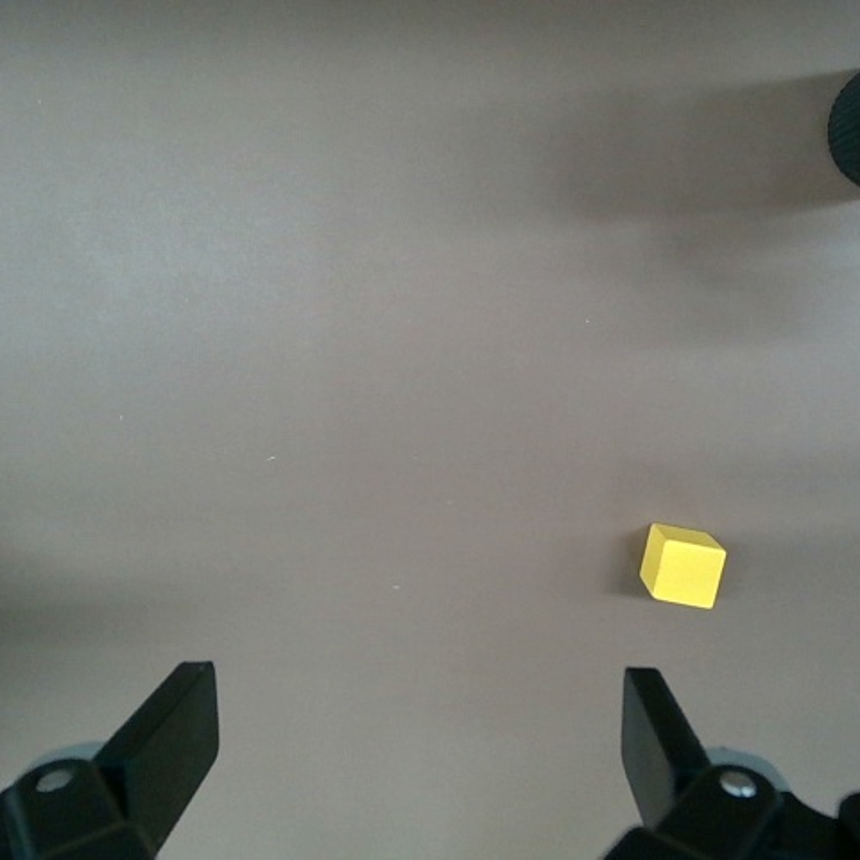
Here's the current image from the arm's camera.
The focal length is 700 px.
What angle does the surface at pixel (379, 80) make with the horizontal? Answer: About 0 degrees
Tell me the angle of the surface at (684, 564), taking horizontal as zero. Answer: About 1 degree
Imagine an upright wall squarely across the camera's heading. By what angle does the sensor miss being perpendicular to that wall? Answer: About 10 degrees
